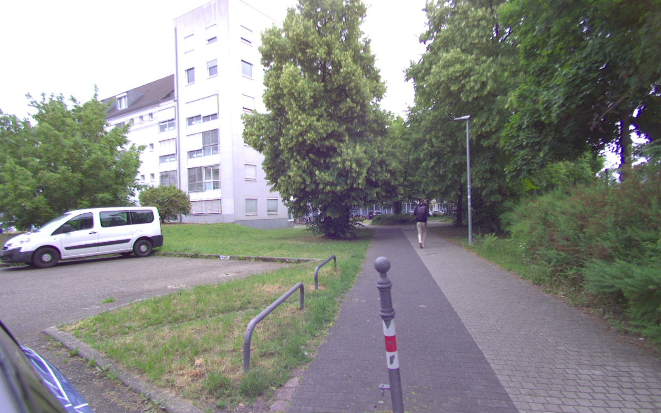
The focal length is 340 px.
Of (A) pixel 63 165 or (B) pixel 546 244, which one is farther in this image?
(A) pixel 63 165

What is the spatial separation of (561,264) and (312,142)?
1052 cm

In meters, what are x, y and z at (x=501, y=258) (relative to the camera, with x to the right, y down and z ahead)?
(4.44, 1.31, 8.67)

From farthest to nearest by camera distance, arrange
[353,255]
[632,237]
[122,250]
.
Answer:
1. [122,250]
2. [353,255]
3. [632,237]

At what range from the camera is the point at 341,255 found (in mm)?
10658

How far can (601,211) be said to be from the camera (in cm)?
505

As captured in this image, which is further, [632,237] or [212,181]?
[212,181]

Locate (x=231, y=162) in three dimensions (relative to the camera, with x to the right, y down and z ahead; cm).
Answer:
(-808, -357, 2970)

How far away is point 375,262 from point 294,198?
23.5 feet

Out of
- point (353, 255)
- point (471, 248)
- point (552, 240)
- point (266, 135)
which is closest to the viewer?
point (552, 240)

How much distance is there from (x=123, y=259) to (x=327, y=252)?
335 inches

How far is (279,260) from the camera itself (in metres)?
9.71

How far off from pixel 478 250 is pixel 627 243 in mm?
7006

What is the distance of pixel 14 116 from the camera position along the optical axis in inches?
699

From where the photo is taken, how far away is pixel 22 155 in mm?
17933

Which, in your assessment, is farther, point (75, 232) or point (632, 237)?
point (75, 232)

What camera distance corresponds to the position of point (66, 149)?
1791cm

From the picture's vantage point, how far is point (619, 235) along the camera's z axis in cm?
439

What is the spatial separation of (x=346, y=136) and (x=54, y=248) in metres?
11.6

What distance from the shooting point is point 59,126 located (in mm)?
18979

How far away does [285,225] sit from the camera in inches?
1358

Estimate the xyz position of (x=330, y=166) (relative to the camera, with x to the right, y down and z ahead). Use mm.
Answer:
(214, -1687, 15205)

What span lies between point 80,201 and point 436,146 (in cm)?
1878
